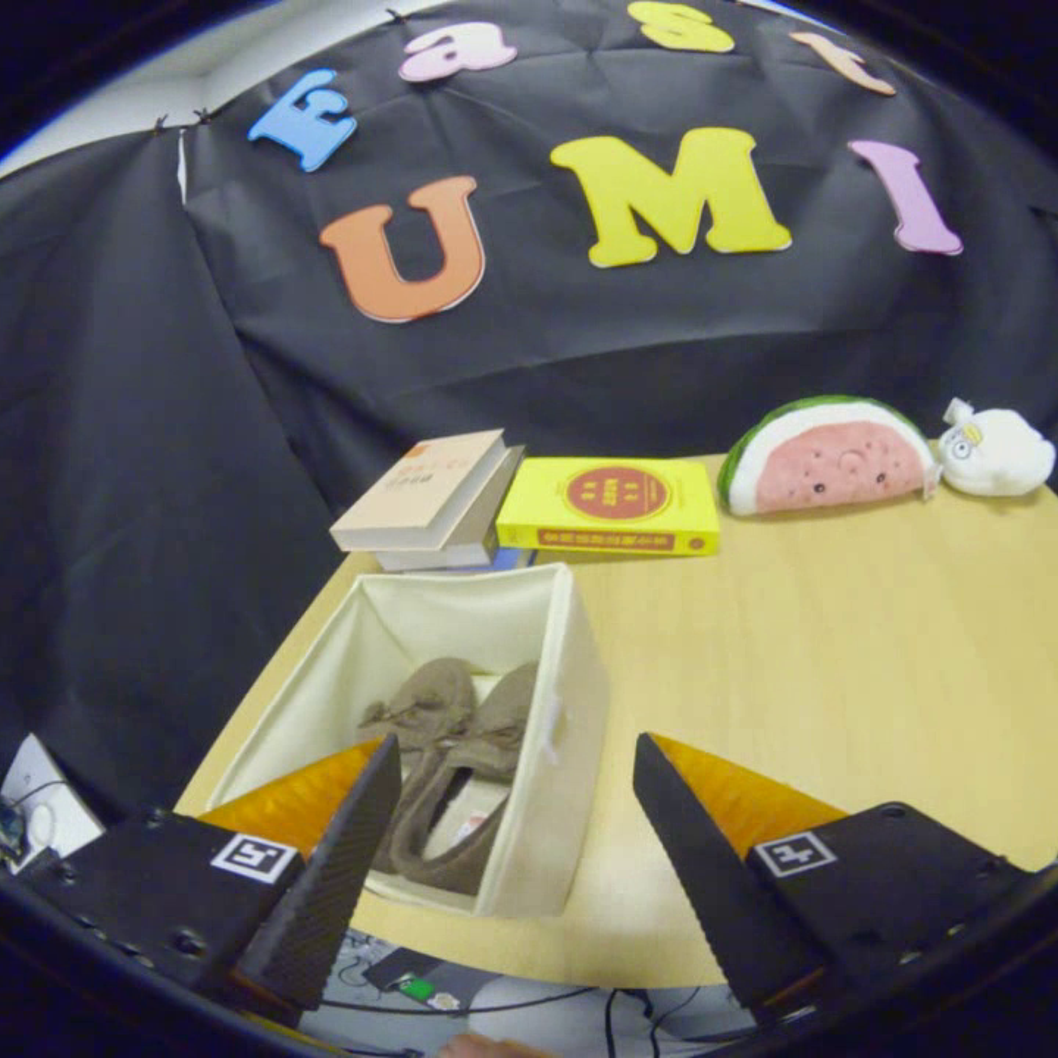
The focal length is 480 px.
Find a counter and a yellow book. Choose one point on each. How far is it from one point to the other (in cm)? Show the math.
Counter: at (870, 661), depth: about 34.3 cm
Yellow book: at (613, 507), depth: about 57.1 cm
Difference in the image plane: about 27.8 cm
Depth difference = 57.1 - 34.3 = 22.8 cm
Distance = sqrt(difference in the image plane^2 + depth difference^2) = sqrt(27.8^2 + 22.8^2) = 36.0 cm
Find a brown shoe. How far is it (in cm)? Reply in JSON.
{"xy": [422, 713], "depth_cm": 36.2}
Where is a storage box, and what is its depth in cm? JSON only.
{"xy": [554, 735], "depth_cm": 24.0}
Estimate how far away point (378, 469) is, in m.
1.01
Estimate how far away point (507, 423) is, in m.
0.89
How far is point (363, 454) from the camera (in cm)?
99.8
